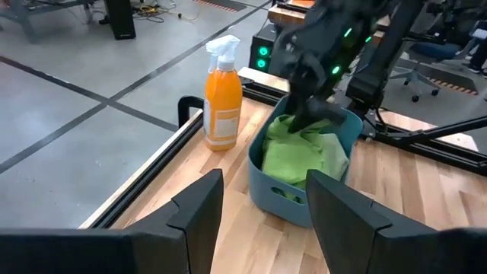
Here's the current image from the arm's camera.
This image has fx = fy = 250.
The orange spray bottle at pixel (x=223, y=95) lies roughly 0.398 m from the fingertips.
